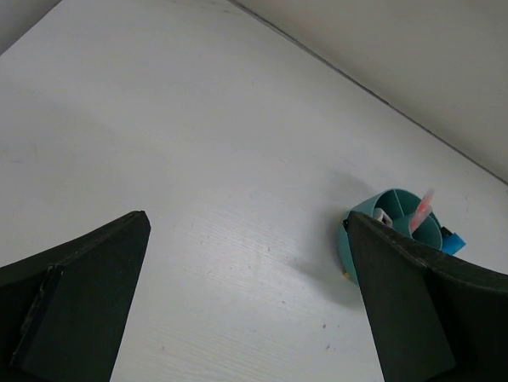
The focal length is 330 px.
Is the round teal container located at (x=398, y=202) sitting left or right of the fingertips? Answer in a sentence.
Pretty sure it's right.
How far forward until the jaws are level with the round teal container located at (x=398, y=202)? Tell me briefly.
Looks like 0.201 metres.
